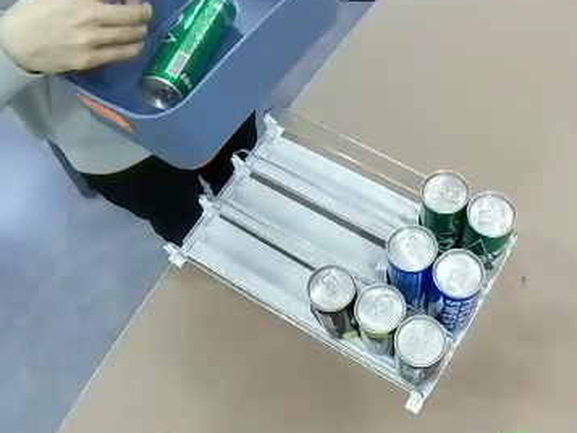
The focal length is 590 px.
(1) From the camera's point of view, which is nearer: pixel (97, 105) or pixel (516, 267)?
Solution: Pixel (97, 105).
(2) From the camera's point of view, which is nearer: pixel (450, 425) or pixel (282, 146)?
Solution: Pixel (450, 425).
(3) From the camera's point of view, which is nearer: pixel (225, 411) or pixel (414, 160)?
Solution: Pixel (225, 411).
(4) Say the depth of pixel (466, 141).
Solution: 774 mm.
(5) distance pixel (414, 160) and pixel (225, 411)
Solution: 411 mm.
